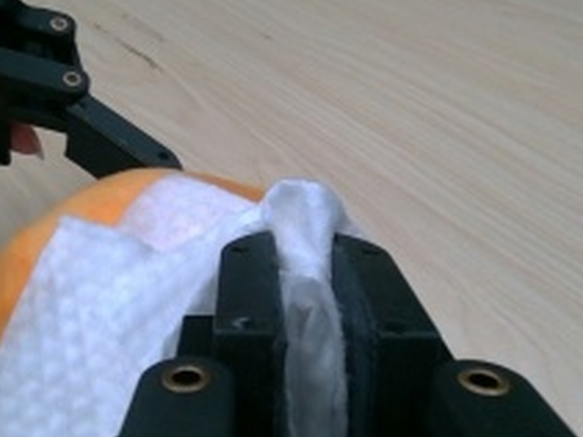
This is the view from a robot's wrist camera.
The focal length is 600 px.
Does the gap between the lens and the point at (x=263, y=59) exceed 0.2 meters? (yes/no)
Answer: yes
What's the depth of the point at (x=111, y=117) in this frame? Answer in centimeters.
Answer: Looks like 18 centimeters.
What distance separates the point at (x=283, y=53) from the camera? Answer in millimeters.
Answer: Its depth is about 424 millimeters.
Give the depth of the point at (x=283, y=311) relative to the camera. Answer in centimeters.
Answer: Its depth is about 8 centimeters.
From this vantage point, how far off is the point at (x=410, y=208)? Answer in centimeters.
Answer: Its depth is about 31 centimeters.
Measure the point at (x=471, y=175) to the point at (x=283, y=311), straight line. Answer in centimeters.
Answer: About 27 centimeters, straight-line.
